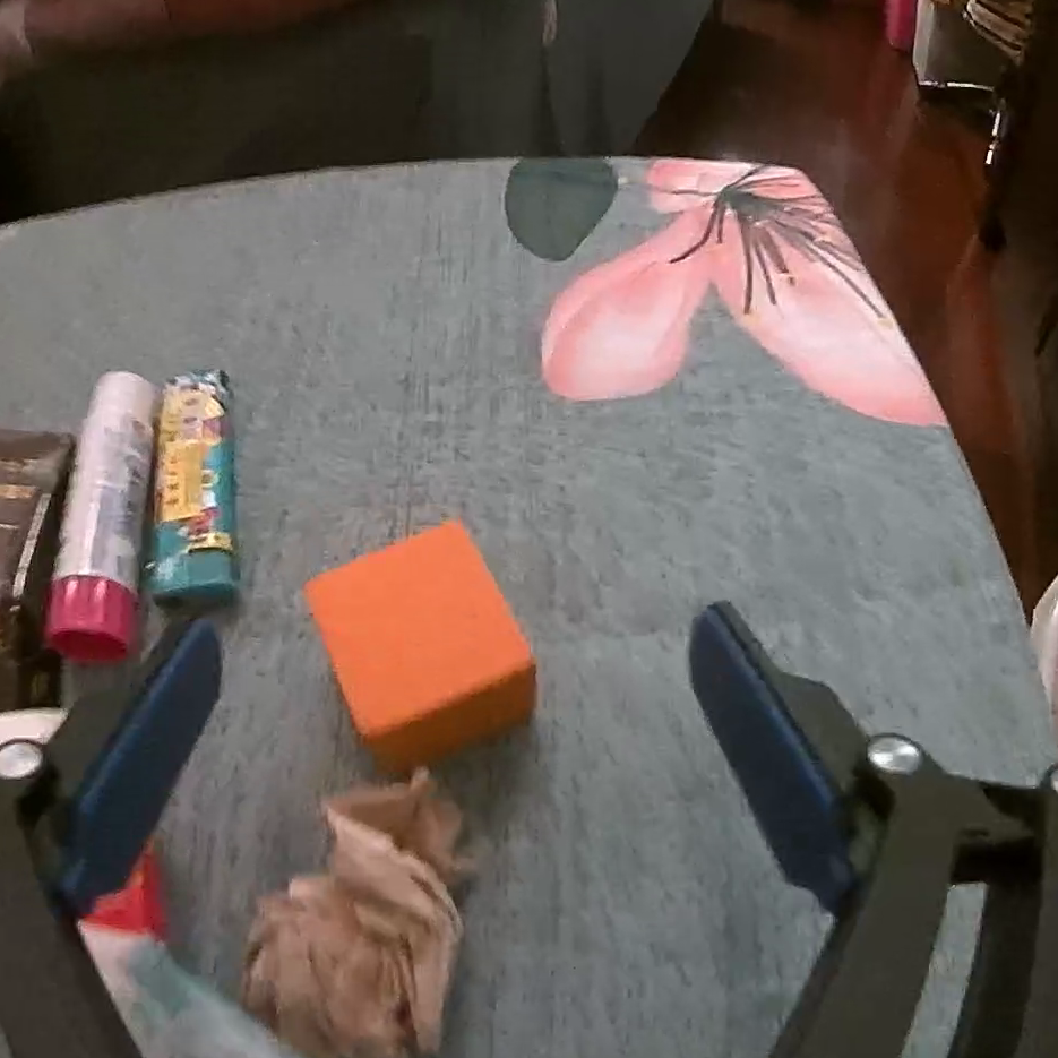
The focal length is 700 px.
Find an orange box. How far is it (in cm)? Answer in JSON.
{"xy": [422, 656], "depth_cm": 12.1}
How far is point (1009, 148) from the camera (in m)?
0.879
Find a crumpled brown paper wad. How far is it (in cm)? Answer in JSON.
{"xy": [363, 934], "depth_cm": 9.3}
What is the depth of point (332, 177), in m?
0.294
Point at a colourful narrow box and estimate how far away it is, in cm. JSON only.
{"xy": [196, 504], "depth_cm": 17.6}
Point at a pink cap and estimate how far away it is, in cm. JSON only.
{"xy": [95, 618], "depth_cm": 14.6}
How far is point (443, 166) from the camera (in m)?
0.291
